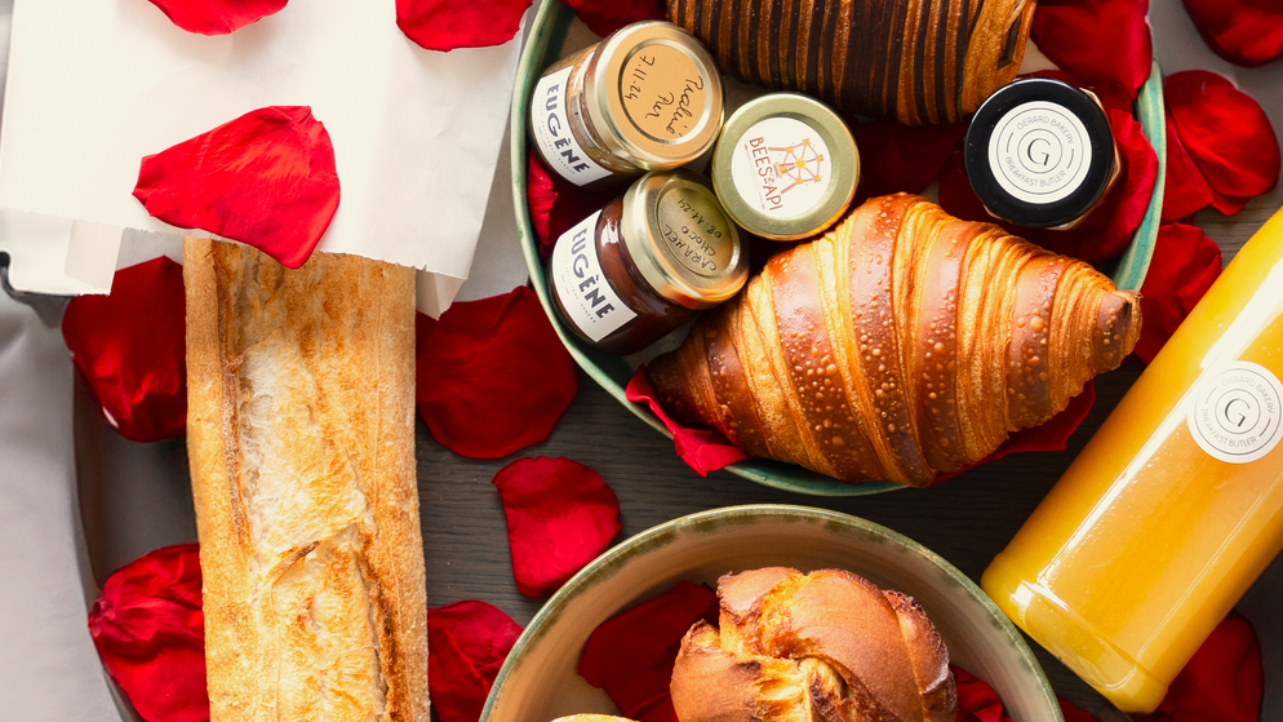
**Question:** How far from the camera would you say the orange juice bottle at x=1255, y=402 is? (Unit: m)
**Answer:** Its depth is about 0.698 metres.

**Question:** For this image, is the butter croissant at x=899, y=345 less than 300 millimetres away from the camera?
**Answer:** No.

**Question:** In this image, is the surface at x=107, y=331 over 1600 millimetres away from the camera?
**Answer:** No.

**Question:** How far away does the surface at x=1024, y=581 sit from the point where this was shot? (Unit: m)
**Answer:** Close to 0.712 metres.

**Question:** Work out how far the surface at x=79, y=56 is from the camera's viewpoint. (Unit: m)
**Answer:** Its depth is about 0.729 metres.

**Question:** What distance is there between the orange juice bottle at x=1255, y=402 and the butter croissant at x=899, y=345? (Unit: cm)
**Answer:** Around 12.3 centimetres.

